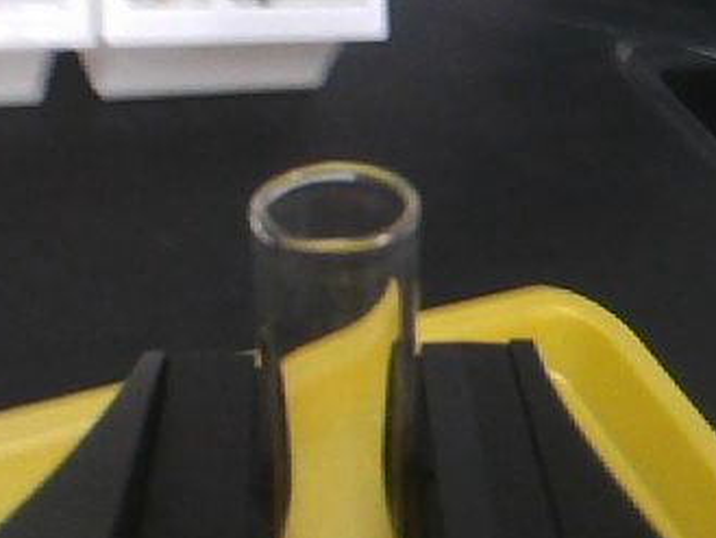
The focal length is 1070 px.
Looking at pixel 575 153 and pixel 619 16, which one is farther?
pixel 619 16

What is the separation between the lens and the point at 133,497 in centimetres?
9.2

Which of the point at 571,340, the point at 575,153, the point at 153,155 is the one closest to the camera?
the point at 571,340

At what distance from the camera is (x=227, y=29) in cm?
51.3

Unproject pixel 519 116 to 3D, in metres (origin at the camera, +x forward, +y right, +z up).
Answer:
(0.647, 0.098, 0.092)

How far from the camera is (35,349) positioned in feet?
1.394

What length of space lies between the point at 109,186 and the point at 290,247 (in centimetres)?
40.9

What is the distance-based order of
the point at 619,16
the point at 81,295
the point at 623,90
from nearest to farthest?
the point at 81,295, the point at 623,90, the point at 619,16

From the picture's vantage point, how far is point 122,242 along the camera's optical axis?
478 millimetres

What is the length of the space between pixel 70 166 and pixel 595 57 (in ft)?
1.262

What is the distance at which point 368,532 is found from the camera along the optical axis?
107 millimetres

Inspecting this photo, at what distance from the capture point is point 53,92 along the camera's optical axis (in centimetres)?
53.0

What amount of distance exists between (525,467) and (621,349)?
39.5 centimetres

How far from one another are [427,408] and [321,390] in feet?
0.038

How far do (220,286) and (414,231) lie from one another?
0.373 meters

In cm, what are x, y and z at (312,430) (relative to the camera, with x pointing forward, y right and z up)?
(10.8, -0.5, -1.6)

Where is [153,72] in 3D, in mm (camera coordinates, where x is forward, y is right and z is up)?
(535, -104, 99)

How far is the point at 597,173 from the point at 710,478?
225 millimetres

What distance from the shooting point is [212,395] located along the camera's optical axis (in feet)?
0.374

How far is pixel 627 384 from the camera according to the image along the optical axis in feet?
1.585

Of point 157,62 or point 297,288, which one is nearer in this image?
point 297,288

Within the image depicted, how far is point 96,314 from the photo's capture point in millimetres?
447

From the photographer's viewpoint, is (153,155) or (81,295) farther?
(153,155)
